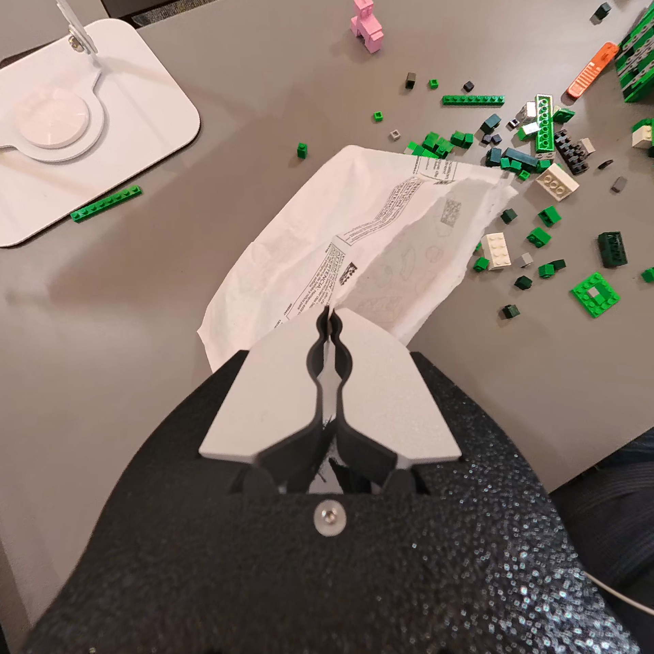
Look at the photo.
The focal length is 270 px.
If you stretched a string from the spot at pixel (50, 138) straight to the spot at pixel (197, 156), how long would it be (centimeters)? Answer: 12.7cm
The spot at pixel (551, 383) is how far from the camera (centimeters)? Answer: 24.6cm
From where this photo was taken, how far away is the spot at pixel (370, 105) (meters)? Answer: 0.283m
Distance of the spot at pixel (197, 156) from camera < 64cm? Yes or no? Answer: yes
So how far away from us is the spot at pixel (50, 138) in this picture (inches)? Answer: 9.8in
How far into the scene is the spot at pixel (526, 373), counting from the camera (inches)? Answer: 9.7in
